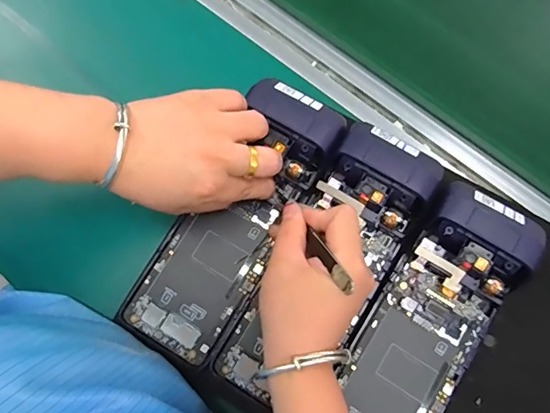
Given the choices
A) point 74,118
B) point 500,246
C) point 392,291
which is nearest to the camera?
point 74,118

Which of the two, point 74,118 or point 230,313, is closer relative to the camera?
point 74,118

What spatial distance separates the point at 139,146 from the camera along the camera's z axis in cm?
28.6

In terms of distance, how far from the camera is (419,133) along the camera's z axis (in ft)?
1.333

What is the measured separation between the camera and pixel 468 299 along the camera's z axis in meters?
0.340

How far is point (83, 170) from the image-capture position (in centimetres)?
28.6

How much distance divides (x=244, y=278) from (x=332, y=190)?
97 mm

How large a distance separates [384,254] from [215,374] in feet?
0.523

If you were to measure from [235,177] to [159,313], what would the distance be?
127 mm

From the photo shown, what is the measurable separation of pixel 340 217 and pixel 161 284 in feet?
0.515

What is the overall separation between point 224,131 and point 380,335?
7.57 inches

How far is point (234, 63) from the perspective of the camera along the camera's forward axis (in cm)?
45.4

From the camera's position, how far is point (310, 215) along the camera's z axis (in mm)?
313

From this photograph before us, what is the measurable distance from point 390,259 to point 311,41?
8.94 inches

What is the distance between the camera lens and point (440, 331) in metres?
0.334

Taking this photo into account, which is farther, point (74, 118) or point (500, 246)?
point (500, 246)

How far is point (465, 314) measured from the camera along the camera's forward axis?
33.6 cm

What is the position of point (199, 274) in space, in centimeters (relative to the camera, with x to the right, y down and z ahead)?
(-6.0, 5.4, 35.8)

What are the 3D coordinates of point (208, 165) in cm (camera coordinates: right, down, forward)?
(-4.3, -2.7, 29.0)

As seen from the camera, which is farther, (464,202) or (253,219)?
(253,219)

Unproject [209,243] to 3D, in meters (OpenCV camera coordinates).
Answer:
(-0.053, 0.030, 0.362)

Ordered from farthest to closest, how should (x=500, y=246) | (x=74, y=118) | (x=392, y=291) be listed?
1. (x=392, y=291)
2. (x=500, y=246)
3. (x=74, y=118)

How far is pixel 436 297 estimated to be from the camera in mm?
340
